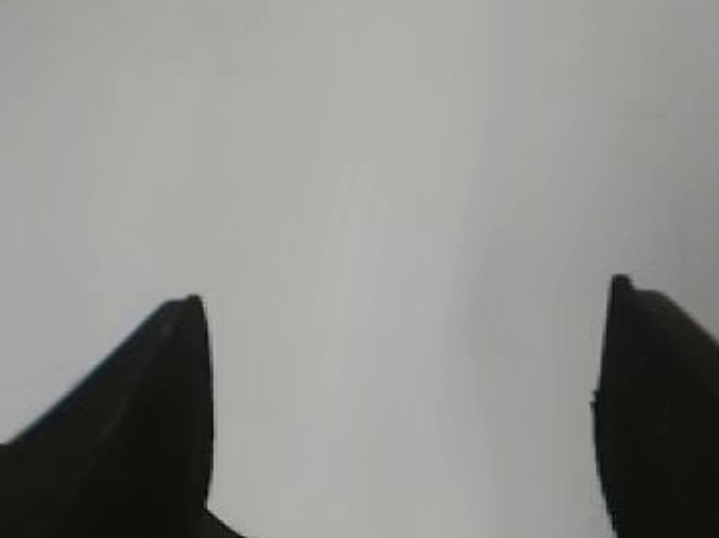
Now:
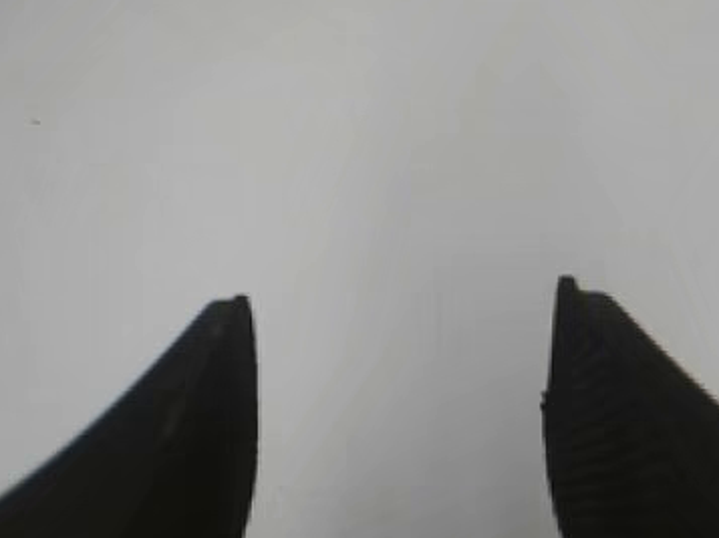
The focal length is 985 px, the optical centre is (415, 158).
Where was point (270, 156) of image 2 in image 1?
[478, 90]
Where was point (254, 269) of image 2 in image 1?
[472, 225]
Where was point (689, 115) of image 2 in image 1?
out of view
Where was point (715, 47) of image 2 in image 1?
out of view
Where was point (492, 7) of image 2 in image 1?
out of view
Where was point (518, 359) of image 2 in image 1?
out of view
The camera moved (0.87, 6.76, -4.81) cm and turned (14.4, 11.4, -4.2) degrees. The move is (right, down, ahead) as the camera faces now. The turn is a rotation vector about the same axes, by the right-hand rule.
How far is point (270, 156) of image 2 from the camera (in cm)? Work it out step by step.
Same point in image 1: (478, 90)
Lens distortion: small
Without the rotation = (478, 90) rotated by (-14.4, -11.4, 4.2) degrees = (275, 338)
Parallax in y = 338 - 156 = 182 px
Pixels from centre = 338 - 158 = 180 px
Depth = (focal length × move down - pixels from centre × move ahead) / parallax = (985 × 6.76 - 180 × (-4.81)) / 182 = (6658.6 - (-865.8)) / 182 = 7524.4 / 182 = 41.3 cm
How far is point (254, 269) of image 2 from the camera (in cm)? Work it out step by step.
Same point in image 1: (472, 225)
Lens distortion: small
Without the rotation = (472, 225) rotated by (-14.4, -11.4, 4.2) degrees = (257, 483)
Parallax in y = 483 - 269 = 214 px
Pixels from centre = 483 - 158 = 325 px
Depth = (focal length × move down - pixels from centre × move ahead) / parallax = (985 × 6.76 - 325 × (-4.81)) / 214 = (6658.6 - (-1563.25)) / 214 = 8221.85 / 214 = 38.4 cm
